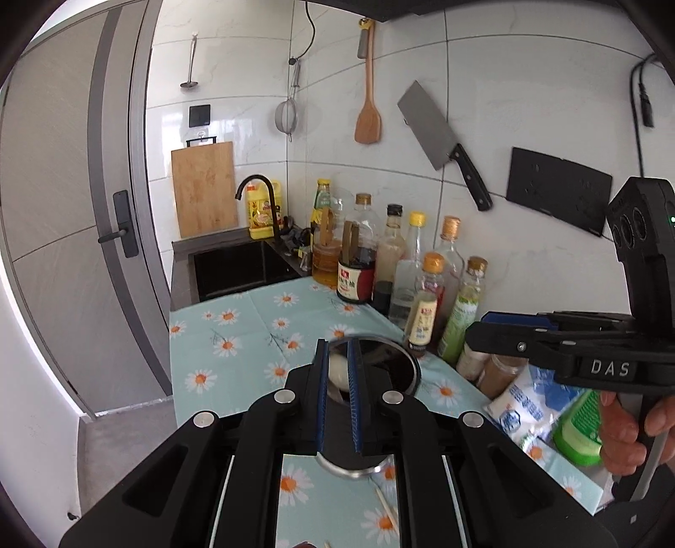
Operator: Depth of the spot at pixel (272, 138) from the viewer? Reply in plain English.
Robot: I'd estimate 963 millimeters.
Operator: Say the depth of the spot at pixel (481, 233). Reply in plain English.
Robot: 404 millimeters or so.
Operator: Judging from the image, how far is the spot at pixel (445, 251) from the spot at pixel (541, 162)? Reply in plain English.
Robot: They're about 231 millimeters apart.
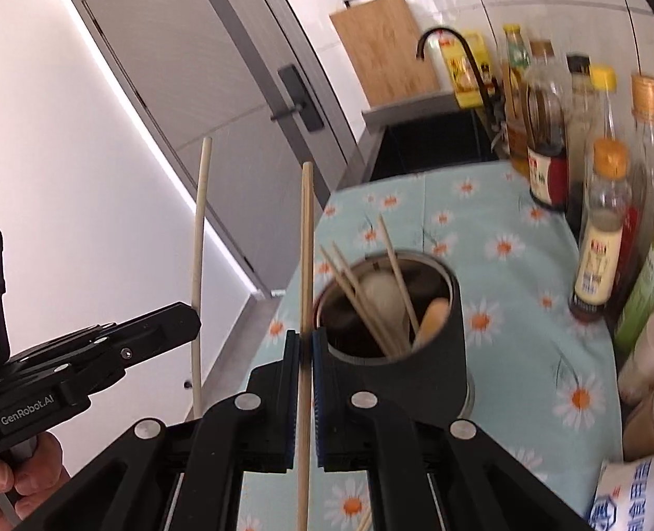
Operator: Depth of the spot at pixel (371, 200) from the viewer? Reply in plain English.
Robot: I'd estimate 652 millimeters.
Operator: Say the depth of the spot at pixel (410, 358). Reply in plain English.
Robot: 178 millimeters or so.
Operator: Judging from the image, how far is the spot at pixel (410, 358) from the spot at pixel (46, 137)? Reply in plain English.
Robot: They're about 1554 millimeters apart.
